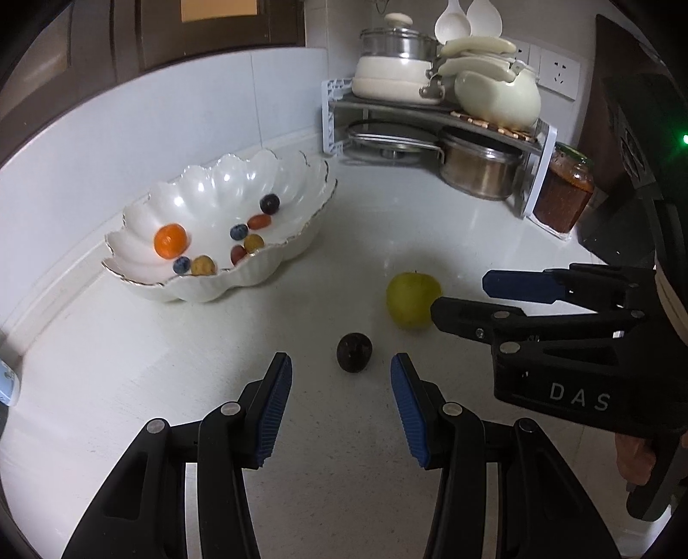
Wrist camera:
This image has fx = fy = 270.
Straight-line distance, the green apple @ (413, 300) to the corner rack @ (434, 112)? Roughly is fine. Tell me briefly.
approx 343 mm

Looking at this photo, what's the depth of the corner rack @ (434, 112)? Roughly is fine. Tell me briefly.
336 mm from the camera.

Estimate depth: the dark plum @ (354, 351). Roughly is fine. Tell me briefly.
Maybe 187 mm.

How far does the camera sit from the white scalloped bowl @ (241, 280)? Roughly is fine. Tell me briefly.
Close to 209 mm.

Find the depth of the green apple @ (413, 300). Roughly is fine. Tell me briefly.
That's 195 mm.

